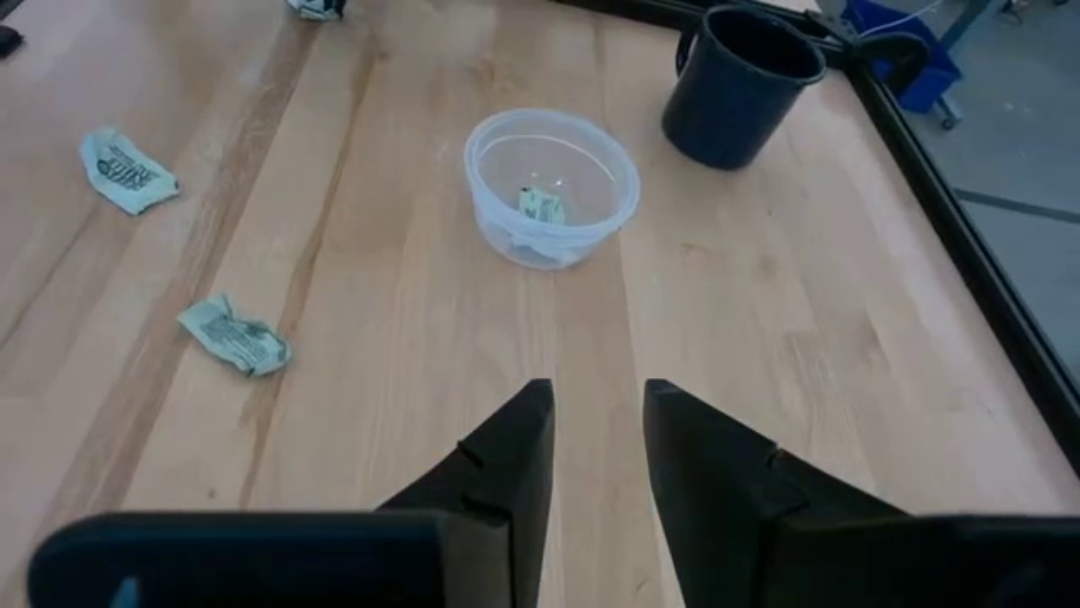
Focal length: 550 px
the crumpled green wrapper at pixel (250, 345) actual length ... 54 mm
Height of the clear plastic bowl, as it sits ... 52 mm
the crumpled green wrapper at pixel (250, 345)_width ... 21 mm
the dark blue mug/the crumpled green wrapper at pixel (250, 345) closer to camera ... the crumpled green wrapper
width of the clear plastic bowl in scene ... 102 mm
